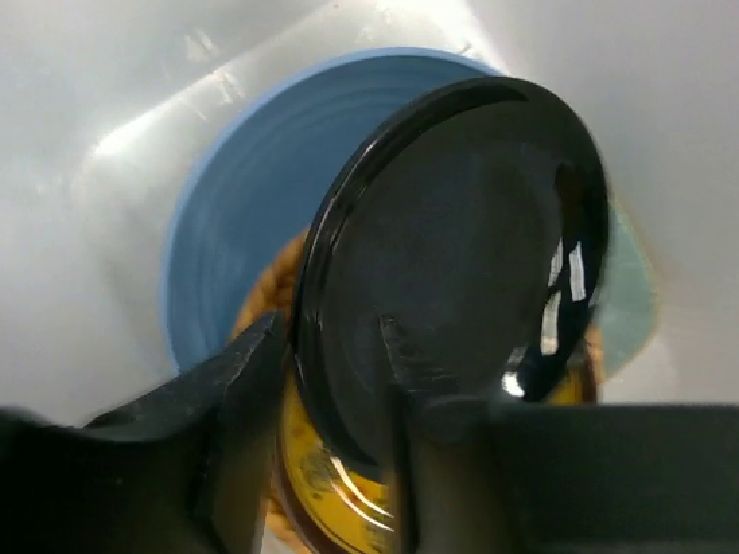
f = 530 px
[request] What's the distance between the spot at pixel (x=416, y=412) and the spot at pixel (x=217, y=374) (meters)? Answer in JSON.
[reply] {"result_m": 0.039}
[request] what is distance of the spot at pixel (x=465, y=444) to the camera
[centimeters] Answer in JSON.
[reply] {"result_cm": 4.3}
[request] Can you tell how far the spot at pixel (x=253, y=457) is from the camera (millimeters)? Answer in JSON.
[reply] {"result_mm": 104}
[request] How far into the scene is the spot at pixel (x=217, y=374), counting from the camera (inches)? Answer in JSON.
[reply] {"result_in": 3.8}
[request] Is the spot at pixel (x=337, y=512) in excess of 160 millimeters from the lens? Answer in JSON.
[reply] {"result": true}
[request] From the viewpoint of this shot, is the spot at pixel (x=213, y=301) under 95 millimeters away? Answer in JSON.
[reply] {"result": false}
